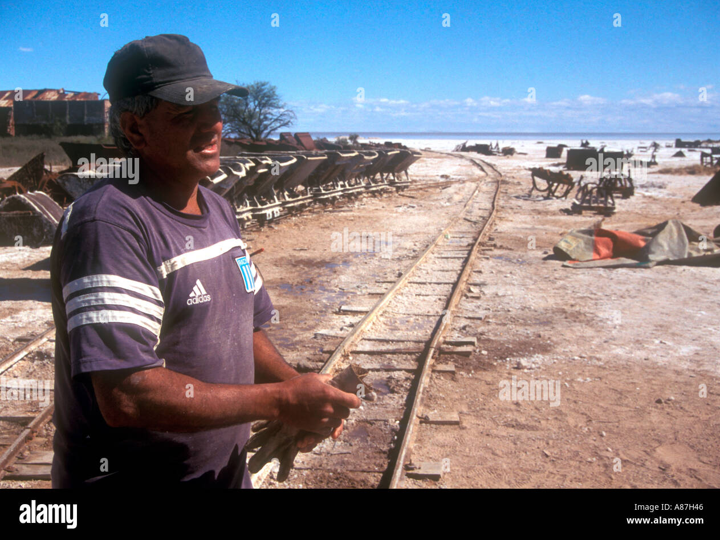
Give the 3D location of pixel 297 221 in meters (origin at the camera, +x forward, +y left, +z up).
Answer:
(16.14, 1.69, 1.31)

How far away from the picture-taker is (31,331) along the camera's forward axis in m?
6.68

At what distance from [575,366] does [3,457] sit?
5.00m

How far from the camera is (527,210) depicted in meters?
19.5

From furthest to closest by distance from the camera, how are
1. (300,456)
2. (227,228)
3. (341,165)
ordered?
(341,165) → (300,456) → (227,228)

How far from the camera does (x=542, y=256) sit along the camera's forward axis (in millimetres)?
11976

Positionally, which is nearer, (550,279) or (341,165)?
(550,279)

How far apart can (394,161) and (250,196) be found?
13579 mm

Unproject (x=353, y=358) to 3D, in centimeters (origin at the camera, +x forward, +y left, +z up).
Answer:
(613, 7, -90)

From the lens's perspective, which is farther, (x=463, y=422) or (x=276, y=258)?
(x=276, y=258)

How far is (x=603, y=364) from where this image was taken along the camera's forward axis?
6.08 meters

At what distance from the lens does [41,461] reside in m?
4.04

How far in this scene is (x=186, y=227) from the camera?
157 centimetres

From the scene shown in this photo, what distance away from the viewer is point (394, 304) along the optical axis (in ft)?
26.6

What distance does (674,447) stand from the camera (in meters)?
4.41

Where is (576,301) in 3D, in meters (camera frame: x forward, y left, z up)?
(8.50, -3.07, -0.45)

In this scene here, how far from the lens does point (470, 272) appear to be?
10160 mm

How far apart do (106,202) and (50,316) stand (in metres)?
6.70

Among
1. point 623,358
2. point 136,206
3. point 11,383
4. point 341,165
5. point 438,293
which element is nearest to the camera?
point 136,206

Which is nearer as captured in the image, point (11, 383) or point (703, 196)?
point (11, 383)

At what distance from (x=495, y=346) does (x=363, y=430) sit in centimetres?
248

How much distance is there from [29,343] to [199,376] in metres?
5.33

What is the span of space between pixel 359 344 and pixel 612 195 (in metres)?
15.2
